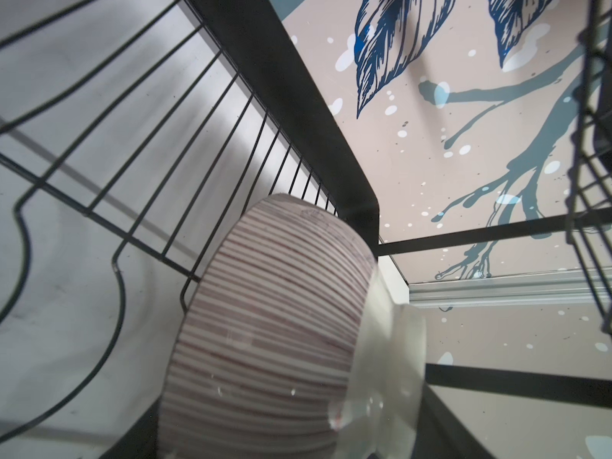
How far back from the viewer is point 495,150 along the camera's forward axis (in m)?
0.358

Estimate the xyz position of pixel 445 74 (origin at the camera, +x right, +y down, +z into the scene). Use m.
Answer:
(0.164, -0.172, 0.305)

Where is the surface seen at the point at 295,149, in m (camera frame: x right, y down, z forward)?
(-0.011, -0.072, 0.247)

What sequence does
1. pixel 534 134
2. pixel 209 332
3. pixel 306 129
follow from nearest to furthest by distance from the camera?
pixel 209 332, pixel 306 129, pixel 534 134

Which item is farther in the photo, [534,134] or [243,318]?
[534,134]

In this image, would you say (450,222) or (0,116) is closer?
(0,116)

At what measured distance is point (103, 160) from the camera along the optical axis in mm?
128

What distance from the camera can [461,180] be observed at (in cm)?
40.2

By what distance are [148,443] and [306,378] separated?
47 millimetres

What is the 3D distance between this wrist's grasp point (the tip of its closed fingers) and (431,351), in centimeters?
55.7

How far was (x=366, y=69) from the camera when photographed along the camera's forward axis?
1.037 feet

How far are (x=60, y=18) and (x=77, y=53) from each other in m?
0.014

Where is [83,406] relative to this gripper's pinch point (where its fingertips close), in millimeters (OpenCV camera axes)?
(-92, 22, 14)

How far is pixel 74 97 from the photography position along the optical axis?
122 millimetres

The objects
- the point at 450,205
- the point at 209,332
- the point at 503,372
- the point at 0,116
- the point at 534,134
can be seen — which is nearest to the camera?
the point at 209,332

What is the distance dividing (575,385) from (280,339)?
159 millimetres

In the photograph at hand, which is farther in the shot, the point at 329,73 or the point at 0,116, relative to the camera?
the point at 329,73

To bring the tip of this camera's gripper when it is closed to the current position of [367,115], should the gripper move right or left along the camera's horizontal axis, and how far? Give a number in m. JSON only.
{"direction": "right", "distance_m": 0.088}

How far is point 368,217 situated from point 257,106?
0.492ft

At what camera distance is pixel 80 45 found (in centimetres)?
12.8

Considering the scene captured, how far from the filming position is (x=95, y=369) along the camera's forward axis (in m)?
0.114

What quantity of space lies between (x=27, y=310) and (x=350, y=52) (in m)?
0.347

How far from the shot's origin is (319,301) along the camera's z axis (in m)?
0.070

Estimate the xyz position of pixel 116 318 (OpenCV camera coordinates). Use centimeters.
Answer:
(-9.2, 4.0, 12.3)

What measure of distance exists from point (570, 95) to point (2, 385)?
1.628 ft

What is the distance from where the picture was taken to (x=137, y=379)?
0.126 m

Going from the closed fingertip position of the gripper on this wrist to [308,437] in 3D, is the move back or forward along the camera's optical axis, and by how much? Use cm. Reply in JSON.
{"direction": "back", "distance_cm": 3.3}
